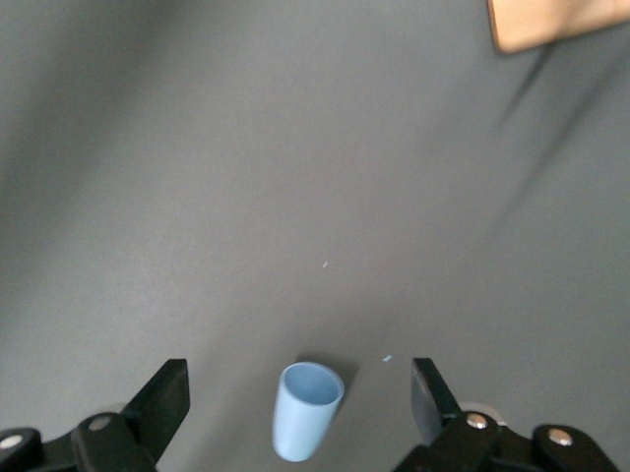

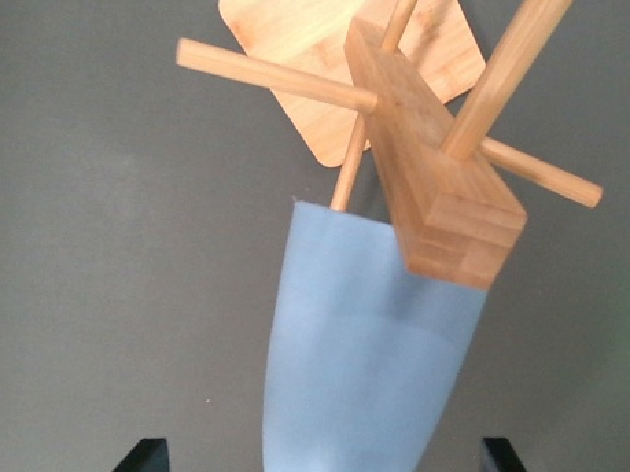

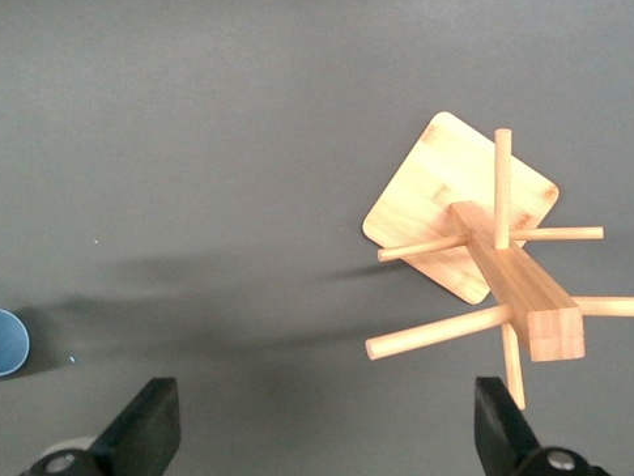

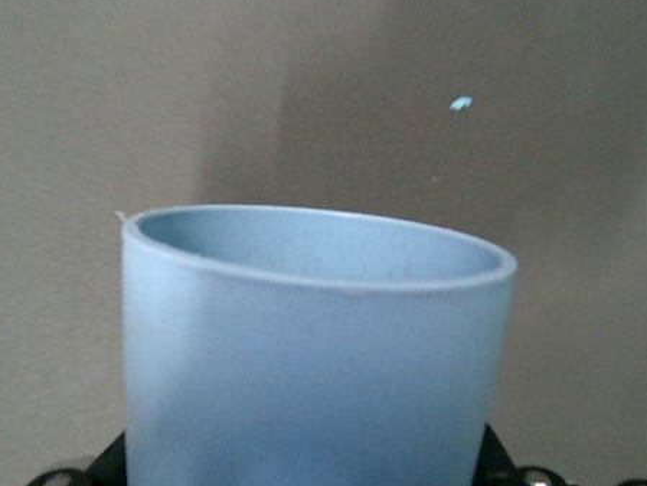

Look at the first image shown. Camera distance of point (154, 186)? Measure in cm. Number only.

45.7

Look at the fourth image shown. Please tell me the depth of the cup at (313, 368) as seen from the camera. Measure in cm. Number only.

8.4

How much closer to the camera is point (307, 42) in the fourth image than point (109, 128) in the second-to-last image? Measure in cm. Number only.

41.0

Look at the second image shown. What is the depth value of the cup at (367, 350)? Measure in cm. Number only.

17.7

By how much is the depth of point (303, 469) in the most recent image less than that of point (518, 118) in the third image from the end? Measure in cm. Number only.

37.8

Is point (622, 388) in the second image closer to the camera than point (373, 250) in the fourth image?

No.

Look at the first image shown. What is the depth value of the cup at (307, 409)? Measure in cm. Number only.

43.6

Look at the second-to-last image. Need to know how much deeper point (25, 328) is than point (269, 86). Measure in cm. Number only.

9.9

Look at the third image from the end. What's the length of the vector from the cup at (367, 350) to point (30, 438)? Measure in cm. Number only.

63.5

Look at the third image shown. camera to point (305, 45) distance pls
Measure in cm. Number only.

54.3

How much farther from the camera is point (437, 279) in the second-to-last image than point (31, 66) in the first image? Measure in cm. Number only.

14.3

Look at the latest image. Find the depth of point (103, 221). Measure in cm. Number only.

18.9

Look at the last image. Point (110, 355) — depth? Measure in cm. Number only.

19.8

